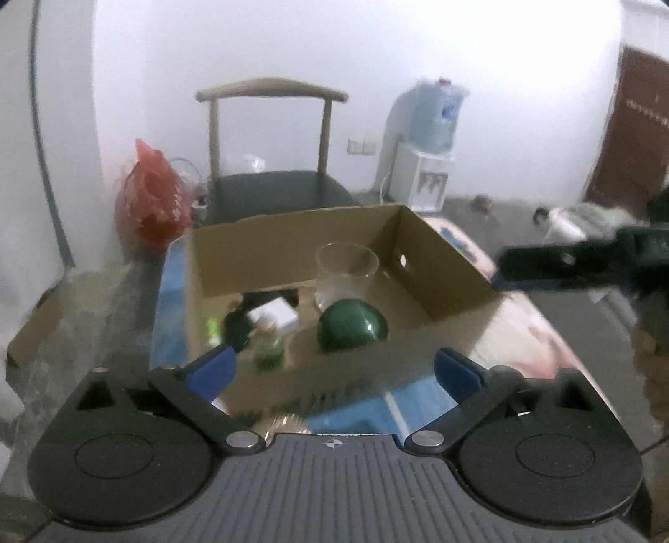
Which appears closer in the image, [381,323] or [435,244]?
[381,323]

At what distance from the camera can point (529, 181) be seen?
2043 millimetres

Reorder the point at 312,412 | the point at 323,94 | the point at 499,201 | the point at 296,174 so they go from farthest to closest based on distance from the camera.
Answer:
1. the point at 499,201
2. the point at 296,174
3. the point at 323,94
4. the point at 312,412

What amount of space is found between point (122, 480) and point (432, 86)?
172.9 centimetres

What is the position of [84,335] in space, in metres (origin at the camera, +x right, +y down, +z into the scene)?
(-0.870, 0.198, 0.814)

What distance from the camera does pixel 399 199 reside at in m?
1.74

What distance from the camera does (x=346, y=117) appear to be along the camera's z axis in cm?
152.4

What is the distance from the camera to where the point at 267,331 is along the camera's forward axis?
0.920 ft

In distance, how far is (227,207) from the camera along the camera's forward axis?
0.74 m

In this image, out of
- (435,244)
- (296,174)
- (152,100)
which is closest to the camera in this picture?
(435,244)

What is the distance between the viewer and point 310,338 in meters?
0.37

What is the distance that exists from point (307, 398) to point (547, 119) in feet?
8.27

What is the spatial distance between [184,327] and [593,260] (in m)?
0.41

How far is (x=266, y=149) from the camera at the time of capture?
155.0 cm

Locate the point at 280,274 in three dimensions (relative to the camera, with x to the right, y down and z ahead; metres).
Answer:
(-0.075, -0.006, 0.424)

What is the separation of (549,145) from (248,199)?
234.1 centimetres

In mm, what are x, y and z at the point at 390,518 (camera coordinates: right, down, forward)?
(9, 40, 40)

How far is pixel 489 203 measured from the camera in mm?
1889

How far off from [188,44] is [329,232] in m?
1.41

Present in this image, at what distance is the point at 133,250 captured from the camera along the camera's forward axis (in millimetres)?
1124

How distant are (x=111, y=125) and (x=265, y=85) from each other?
64.8 cm

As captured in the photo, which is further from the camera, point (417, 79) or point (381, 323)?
point (417, 79)

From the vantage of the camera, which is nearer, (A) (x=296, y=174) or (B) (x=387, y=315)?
(B) (x=387, y=315)
